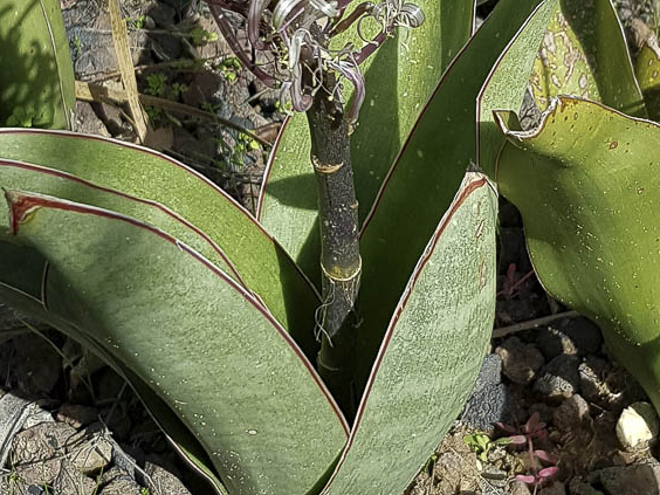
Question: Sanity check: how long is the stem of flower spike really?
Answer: 172mm

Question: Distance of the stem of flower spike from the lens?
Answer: 1025mm

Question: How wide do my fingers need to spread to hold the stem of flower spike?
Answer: 19mm

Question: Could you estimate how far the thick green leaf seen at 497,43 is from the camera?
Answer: 1069mm

